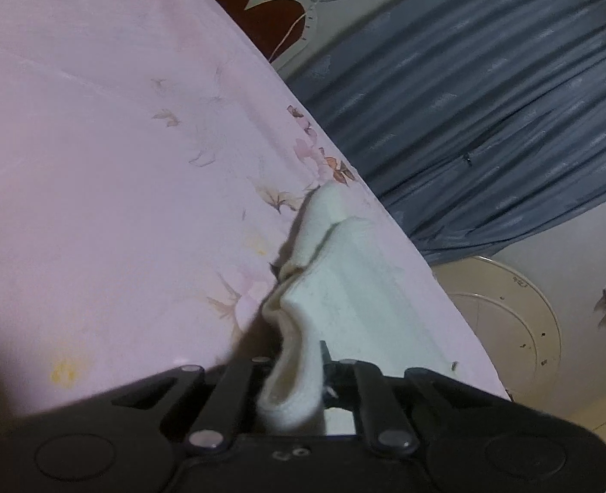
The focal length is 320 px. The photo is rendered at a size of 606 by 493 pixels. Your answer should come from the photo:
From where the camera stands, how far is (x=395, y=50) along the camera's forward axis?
1.256 meters

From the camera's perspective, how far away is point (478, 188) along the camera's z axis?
1.438 m

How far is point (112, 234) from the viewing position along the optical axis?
0.343 ft

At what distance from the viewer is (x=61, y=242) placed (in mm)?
85

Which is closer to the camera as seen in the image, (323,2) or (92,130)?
(92,130)

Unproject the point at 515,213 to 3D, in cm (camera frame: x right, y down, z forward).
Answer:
(110.8, -19.2, 141.5)

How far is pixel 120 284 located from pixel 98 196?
1.52 inches

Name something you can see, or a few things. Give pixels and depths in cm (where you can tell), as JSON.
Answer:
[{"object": "white garment", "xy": [335, 289]}, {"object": "round cream panel", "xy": [504, 315], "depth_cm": 162.8}]

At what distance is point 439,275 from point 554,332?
993 mm

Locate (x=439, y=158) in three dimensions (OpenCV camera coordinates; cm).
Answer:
(65.0, -43.2, 140.8)

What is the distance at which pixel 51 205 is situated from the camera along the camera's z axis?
0.087 m

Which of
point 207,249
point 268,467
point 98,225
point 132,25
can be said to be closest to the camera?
point 268,467

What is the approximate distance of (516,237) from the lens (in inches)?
57.20

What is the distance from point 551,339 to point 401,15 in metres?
2.106

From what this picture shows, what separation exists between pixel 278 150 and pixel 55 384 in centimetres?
25.7

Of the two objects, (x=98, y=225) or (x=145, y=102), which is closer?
(x=98, y=225)

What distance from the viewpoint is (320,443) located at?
0.058 metres

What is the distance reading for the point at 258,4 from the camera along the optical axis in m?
1.301
